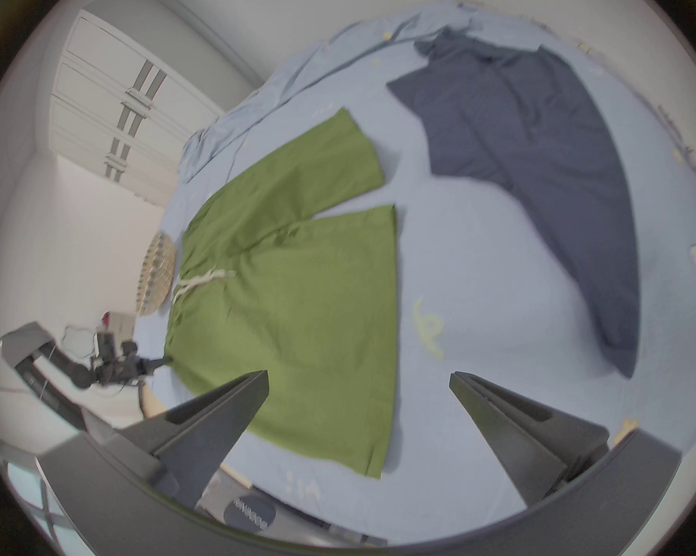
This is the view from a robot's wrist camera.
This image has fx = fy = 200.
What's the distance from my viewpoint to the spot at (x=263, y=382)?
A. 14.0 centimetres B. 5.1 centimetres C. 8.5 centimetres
C. 8.5 centimetres
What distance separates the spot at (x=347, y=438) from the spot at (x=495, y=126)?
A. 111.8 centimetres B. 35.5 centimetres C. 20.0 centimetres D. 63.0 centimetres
B. 35.5 centimetres
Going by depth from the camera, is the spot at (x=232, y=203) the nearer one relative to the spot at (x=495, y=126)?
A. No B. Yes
A. No
